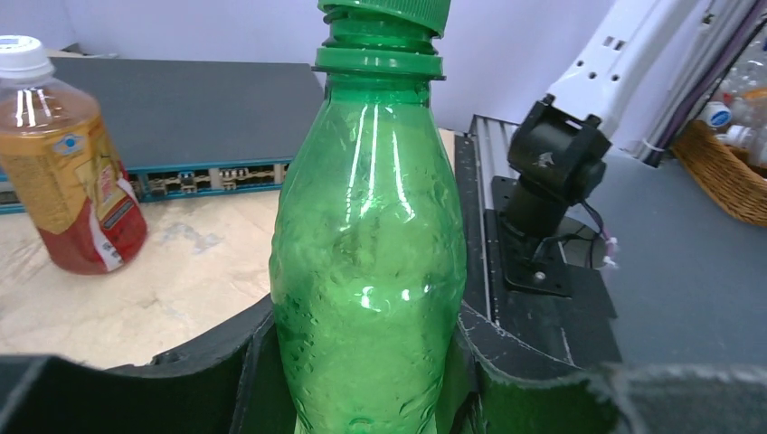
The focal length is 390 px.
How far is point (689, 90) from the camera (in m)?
0.590
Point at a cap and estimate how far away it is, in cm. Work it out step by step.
Pixel: (24, 62)
Edges: (27, 36), (27, 78)
Size in the image = 78 - 36 = 42 px
Real size: about 2.6 cm
Depth = focal length * real size / size in the image = 390 * 2.6 / 42 = 24.1 cm
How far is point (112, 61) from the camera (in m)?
0.550
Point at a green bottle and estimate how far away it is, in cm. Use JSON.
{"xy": [368, 259], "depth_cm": 8.3}
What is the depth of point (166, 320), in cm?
31.1
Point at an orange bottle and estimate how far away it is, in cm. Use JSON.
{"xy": [60, 160], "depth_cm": 26.3}
